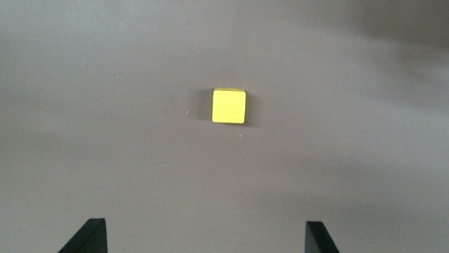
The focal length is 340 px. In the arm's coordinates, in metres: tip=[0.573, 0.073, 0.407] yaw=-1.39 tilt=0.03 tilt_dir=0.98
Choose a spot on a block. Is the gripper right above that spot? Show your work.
Block: at (230, 107)
Where the gripper would land: (228, 123)
Error right in the image ≈ 0.004 m
Error up in the image ≈ 0.026 m
Image right, in the arm's axes = (cos(yaw), sin(yaw)) = (cos(-1.39), sin(-1.39)) = (0.180, -0.984)
Image up, in the arm's axes = (-sin(yaw), cos(yaw)) = (0.984, 0.180)
Move = error right * image right + error up * image up = 0.004 * (0.180, -0.984) + 0.026 * (0.984, 0.180) = (0.026, 0.001) m
New position = tip + move = (0.573, 0.073) + (0.026, 0.001) = (0.599, 0.074) m
Length of the move = sqrt(0.026^2 + 0.001^2) = 0.026 m
Lined up (within 0.02 m)? 0.026 >= 0.02, so no
